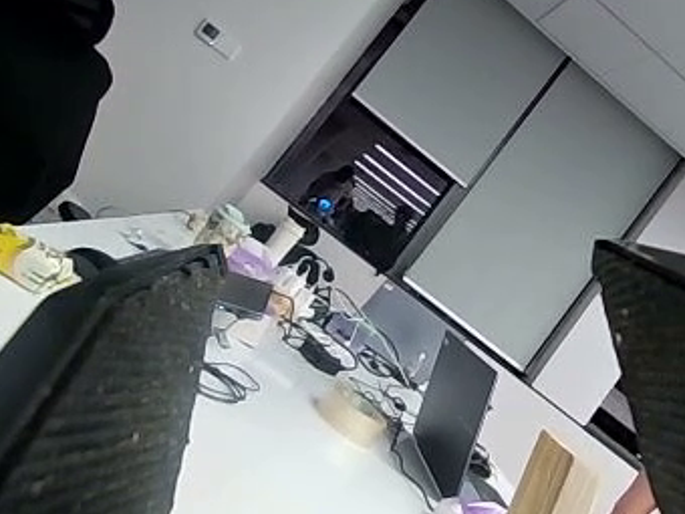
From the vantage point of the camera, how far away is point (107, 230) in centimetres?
109.6

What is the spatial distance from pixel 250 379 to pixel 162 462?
85.3cm

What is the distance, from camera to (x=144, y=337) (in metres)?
0.077

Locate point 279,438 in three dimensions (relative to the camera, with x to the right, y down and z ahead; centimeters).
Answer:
(-7.7, 22.4, 78.3)

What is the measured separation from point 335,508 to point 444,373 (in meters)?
0.559

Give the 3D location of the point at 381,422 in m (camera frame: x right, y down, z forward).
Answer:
(0.068, 0.274, 1.032)

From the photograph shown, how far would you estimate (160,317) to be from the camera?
0.081 m

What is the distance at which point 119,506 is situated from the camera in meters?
0.074

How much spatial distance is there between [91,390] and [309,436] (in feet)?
2.756

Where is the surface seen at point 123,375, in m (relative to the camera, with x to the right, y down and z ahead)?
(-0.024, 0.013, 0.072)

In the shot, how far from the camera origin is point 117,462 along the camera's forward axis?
2.86 inches

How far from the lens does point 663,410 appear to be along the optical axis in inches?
2.99

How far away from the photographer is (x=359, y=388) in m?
1.364

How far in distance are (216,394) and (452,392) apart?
54.2 cm

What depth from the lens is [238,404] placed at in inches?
31.40

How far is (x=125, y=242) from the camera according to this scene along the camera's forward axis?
3.626ft
